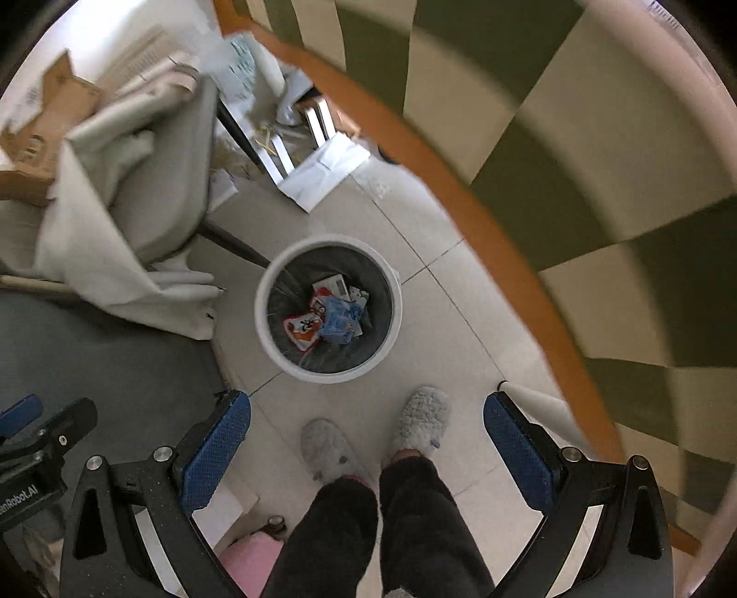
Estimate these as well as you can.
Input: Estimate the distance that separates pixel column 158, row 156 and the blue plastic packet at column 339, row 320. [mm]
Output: 510 mm
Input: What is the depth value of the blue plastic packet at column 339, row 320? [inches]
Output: 24.8 in
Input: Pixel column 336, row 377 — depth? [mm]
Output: 469 mm
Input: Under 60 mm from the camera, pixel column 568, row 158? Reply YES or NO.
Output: NO
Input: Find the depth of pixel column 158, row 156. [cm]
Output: 33.8 cm
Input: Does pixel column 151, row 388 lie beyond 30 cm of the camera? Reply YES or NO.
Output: YES
